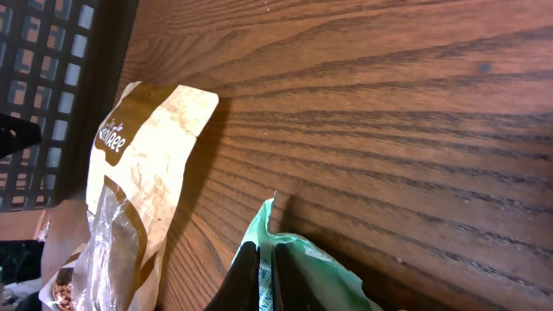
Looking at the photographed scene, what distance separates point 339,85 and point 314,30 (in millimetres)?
33

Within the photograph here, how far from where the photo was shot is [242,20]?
17.3 centimetres

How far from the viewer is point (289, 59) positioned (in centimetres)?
13.5

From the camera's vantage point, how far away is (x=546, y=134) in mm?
66

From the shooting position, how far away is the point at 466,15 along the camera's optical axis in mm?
82

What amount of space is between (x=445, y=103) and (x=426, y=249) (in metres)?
0.043

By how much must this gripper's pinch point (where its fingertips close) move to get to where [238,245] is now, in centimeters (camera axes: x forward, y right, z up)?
(4.7, -1.8, -1.2)

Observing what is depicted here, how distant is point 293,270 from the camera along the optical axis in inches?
2.84

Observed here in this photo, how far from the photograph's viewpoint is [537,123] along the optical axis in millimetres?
67

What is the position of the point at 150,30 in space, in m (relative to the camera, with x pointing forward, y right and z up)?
(0.311, -0.138, 0.138)

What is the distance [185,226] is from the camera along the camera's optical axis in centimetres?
18.4

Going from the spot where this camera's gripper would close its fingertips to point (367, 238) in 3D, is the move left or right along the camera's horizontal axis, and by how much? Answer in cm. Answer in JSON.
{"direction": "right", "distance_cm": 3.1}

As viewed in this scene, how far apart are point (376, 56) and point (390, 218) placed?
57 mm

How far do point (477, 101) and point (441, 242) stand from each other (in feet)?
0.132

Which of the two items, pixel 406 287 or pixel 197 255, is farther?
pixel 197 255

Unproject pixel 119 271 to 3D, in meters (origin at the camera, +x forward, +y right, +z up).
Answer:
(0.172, -0.095, -0.073)

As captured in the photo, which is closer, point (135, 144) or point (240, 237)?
point (240, 237)

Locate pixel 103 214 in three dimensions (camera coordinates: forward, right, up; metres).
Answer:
(0.171, -0.105, -0.037)

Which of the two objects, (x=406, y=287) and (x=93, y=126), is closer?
(x=406, y=287)

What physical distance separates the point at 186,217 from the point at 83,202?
346mm

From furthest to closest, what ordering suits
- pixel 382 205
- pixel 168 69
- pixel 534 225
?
pixel 168 69
pixel 382 205
pixel 534 225

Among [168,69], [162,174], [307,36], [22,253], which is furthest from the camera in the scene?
[22,253]

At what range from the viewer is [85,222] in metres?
0.400

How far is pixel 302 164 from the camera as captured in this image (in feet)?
0.390

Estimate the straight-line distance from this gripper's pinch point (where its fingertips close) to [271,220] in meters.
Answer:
0.033

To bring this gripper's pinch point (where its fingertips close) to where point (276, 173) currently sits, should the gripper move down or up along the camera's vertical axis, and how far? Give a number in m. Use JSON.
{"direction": "up", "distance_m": 0.026}

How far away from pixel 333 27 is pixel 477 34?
5.5 centimetres
